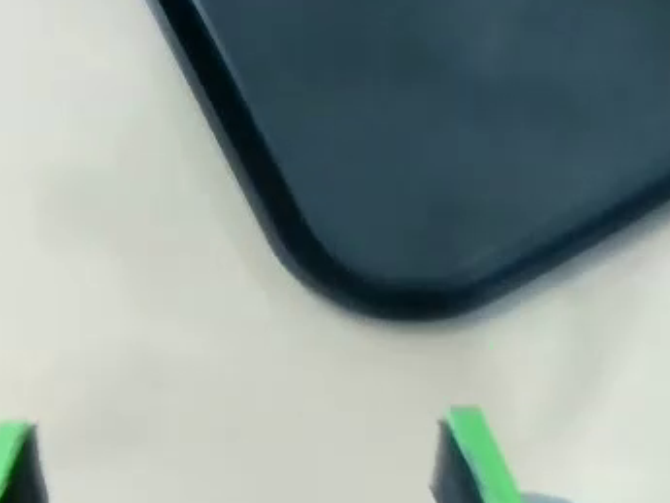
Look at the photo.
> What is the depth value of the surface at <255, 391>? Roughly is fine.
27 cm
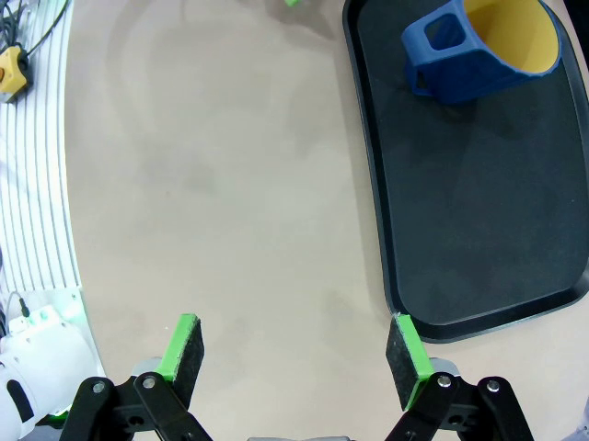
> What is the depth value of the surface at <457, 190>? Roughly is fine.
27 cm
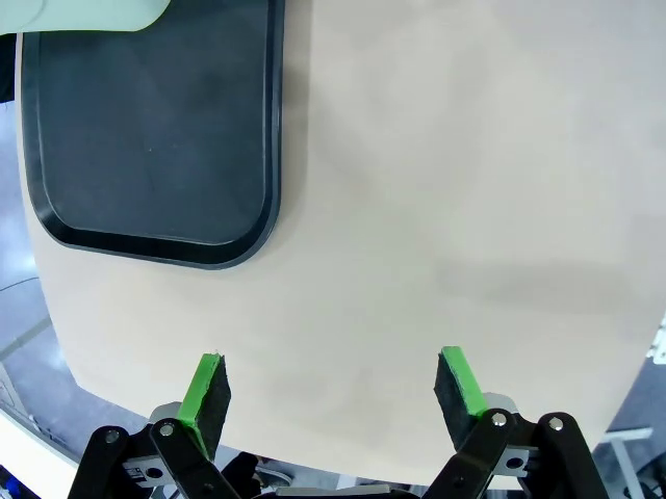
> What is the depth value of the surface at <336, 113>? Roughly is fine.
21 cm
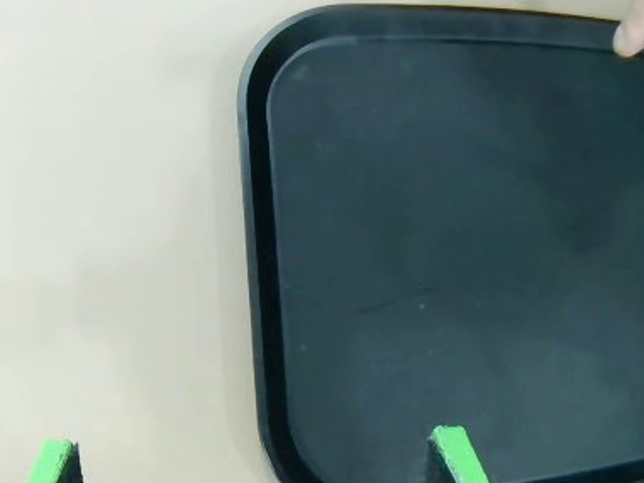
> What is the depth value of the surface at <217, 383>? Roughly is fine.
28 cm
